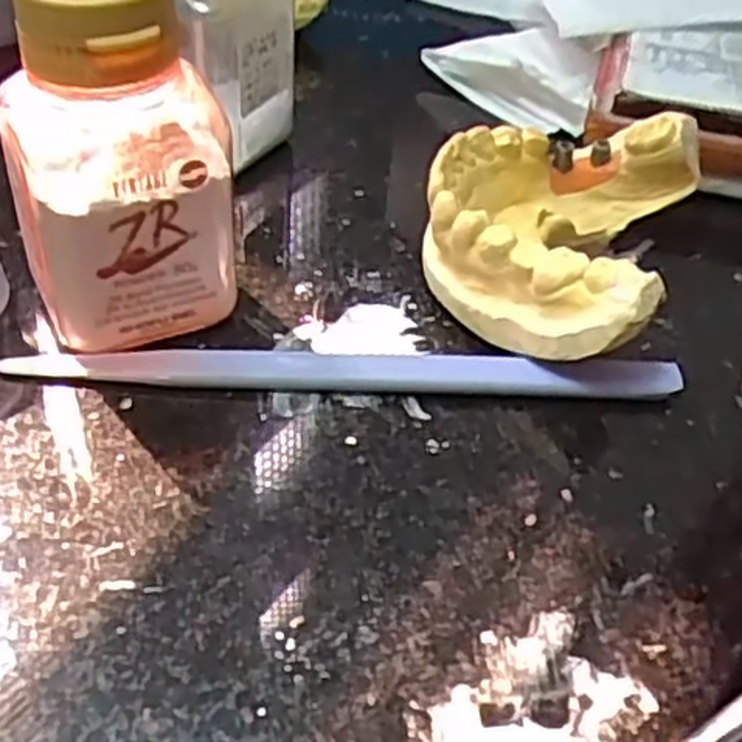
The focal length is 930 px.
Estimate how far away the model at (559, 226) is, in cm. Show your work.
Endpoints: (426, 185), (697, 185)
Physical size ≈ 5.9 cm
Apparent size = 697 − 426 = 271 px
Distance = focal length × physical size / apparent size = 930 × 5.9 / 271 = 20.2 cm
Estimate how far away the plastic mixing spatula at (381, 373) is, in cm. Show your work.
Endpoints: (0, 364), (681, 381)
Physical size ≈ 14.3 cm
Apparent size = √((681 − 0)² + (381 − 364)²) = 681 px
Distance = focal length × physical size / apparent size = 930 × 14.3 / 681 = 19.5 cm
